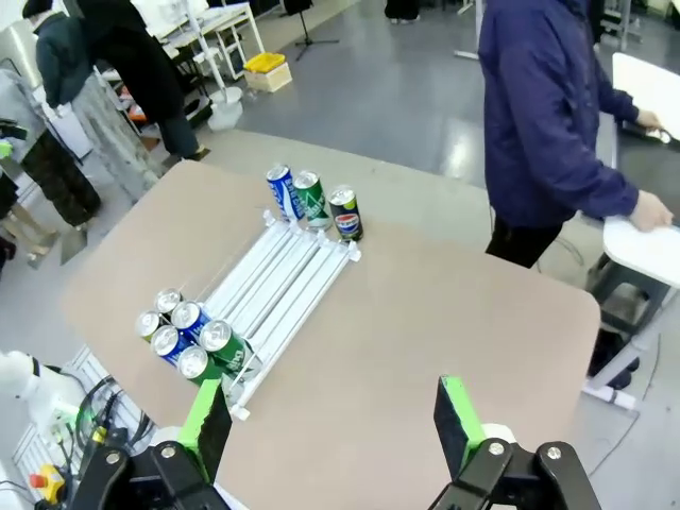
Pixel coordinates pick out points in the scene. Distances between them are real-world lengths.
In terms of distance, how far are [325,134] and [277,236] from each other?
1.877m

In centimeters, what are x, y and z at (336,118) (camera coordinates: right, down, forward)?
(-3.5, -103.5, 260.8)

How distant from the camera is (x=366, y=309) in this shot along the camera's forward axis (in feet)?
2.231

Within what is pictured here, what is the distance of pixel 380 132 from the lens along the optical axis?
240.0cm

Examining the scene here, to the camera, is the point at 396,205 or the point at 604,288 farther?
the point at 396,205

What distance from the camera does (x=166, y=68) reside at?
2.005m

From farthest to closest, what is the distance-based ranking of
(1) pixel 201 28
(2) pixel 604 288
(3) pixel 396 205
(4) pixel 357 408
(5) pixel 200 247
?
1. (1) pixel 201 28
2. (3) pixel 396 205
3. (2) pixel 604 288
4. (5) pixel 200 247
5. (4) pixel 357 408

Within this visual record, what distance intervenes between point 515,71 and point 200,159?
2520 mm

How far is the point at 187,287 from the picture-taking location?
0.799m

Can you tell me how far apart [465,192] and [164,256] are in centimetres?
157.9

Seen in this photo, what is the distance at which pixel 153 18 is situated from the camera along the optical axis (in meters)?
2.648

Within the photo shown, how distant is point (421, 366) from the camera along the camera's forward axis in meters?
0.600

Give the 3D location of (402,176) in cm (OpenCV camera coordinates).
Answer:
(34.2, -49.3, 211.6)

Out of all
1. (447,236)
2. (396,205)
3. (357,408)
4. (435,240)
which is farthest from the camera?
(396,205)

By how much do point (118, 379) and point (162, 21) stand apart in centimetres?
334.7

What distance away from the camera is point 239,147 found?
2.647 m

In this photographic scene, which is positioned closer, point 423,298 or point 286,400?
point 286,400

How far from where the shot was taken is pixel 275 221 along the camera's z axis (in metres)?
0.845

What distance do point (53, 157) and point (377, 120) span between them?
224.0 centimetres

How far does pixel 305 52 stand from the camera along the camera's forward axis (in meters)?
3.458

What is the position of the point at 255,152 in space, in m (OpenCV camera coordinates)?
(-0.593, -0.777, 2.558)

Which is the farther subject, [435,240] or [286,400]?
[435,240]

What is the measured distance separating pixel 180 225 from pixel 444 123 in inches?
77.21
